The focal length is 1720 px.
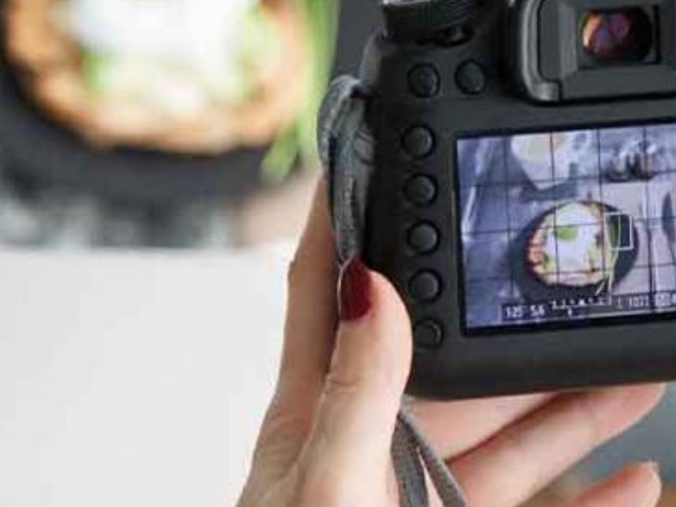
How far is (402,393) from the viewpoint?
56cm

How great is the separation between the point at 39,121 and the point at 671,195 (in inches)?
23.5

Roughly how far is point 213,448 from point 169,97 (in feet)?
1.18

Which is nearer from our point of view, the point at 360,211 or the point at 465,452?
the point at 360,211

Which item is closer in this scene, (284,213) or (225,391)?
(225,391)

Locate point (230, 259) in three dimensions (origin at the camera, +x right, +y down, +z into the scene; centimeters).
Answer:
(-5, 0, 74)

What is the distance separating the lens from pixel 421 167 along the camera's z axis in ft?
1.80

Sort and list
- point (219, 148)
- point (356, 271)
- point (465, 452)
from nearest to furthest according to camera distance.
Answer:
point (356, 271) < point (465, 452) < point (219, 148)

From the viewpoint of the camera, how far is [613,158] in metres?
0.55

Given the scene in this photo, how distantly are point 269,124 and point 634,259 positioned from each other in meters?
0.52

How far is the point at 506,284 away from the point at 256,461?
11 centimetres

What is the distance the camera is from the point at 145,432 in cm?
74

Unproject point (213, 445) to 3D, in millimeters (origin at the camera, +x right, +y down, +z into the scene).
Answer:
(-52, 82, 750)

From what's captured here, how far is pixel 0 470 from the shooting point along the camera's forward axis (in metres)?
0.74

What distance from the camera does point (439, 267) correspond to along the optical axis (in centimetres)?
56

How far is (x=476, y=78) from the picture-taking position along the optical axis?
0.54 metres

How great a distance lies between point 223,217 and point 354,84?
20.9 inches

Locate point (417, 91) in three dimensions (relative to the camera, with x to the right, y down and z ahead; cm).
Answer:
(3, -5, 54)

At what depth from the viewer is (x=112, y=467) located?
748mm

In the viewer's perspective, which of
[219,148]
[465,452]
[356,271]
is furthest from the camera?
[219,148]

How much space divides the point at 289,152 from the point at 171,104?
8 cm

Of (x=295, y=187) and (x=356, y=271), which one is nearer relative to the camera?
(x=356, y=271)

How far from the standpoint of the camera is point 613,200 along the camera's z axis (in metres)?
0.55
